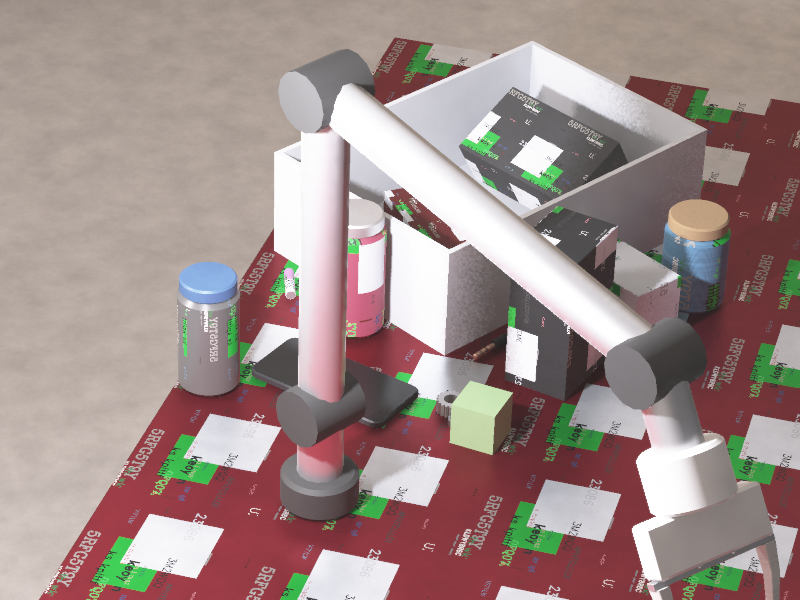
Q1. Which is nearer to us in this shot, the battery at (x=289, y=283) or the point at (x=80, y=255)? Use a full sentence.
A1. In this photo, of the battery at (x=289, y=283) and the point at (x=80, y=255), the one closer to the camera is the battery at (x=289, y=283).

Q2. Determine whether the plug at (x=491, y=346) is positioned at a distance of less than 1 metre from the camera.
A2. Nope

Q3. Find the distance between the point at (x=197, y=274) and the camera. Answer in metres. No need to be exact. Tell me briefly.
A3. The point at (x=197, y=274) is at a depth of 2.8 metres.

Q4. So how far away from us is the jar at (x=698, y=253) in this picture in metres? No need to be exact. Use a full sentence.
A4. Along the camera's viewing axis, the jar at (x=698, y=253) is 2.9 metres out.

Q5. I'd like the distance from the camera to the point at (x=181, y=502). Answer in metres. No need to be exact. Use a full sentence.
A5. Relative to the camera, the point at (x=181, y=502) sits at a depth of 2.7 metres.

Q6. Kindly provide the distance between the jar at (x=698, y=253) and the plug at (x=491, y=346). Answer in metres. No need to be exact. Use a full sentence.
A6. As the crow flies, the jar at (x=698, y=253) to the plug at (x=491, y=346) is 0.2 metres.

